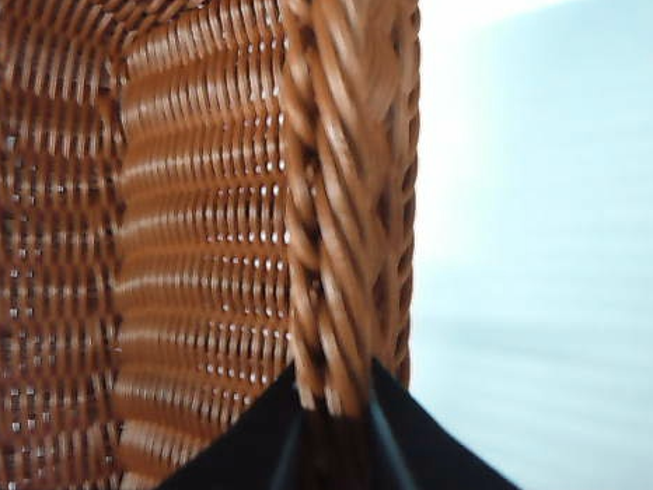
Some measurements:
camera to the reddish-brown basket at x=170, y=242 distance pls
Round it. Tell me briefly.
Around 0.24 m.
camera to the point at x=124, y=415 distance pls
Round it. Tell me briefly.
Around 0.25 m.
camera to the point at x=607, y=368 distance pls
Round it. Tell me briefly.
Around 0.29 m.
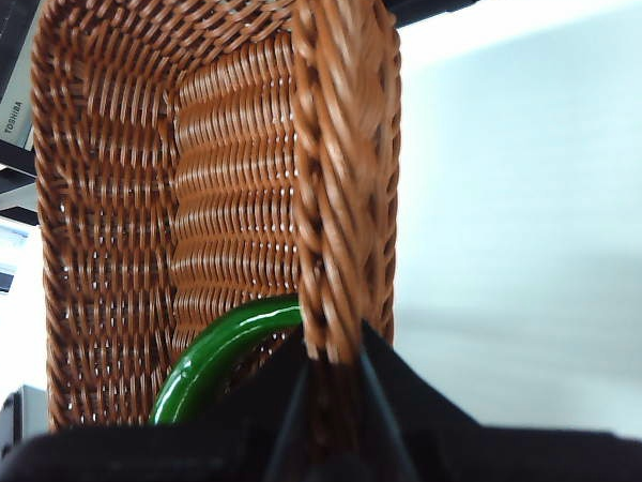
camera to the basket wall at x=342, y=146 distance pls
Round it. Tell me briefly.
Around 0.11 m.
camera to the point at x=532, y=126 distance pls
Round it. Tell me briefly.
Around 0.33 m.
camera to the point at x=519, y=133 distance pls
Round it. Tell me briefly.
Around 0.34 m.
